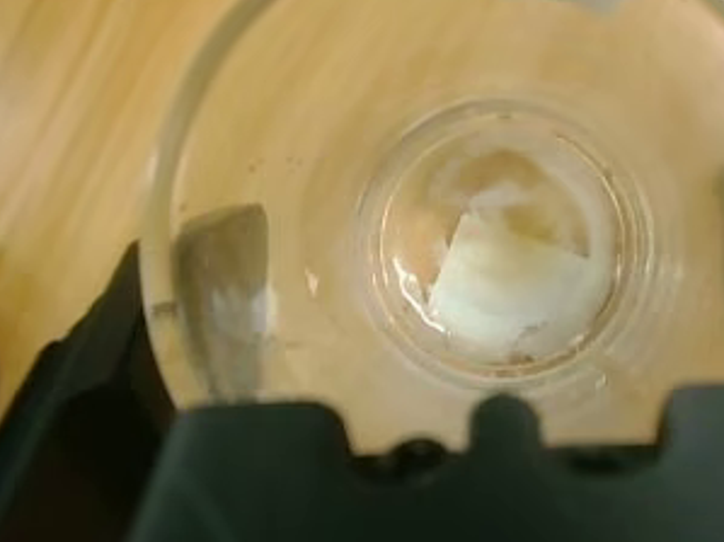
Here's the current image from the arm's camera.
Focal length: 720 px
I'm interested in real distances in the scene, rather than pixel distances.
Question: I'm wondering how far point (378, 514) is from point (71, 260).
Answer: It comes to 15.1cm.

Question: I'm wondering how far point (64, 218) is from point (6, 49).
Answer: It comes to 4.3cm.

Question: I'm wondering how far point (299, 487) is from point (315, 538).
Answer: It comes to 0.5cm.

Question: How far does point (71, 260) lie from the point of view of this shot?
Answer: Estimated at 18.4cm.

Question: Now determine: point (299, 487) or point (37, 68), which is farther from the camera?
Answer: Point (37, 68) is farther.

Question: Give me the depth of point (6, 49).
Answer: Around 18.6cm.

Question: Could you figure out which of point (315, 538) and point (64, 218) is farther away?
Answer: point (64, 218)

